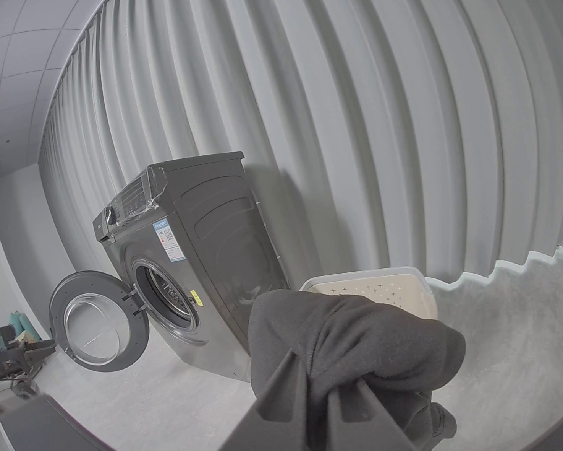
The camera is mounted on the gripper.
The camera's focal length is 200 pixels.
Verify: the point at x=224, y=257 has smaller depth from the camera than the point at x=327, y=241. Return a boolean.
True

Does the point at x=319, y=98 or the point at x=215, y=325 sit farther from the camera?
That would be the point at x=319, y=98.

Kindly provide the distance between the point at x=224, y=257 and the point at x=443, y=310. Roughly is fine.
It comes to 921 mm.

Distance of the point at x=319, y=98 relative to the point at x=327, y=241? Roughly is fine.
It's about 636 mm.

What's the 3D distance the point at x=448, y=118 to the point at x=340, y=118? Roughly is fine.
Somewhere around 428 mm.

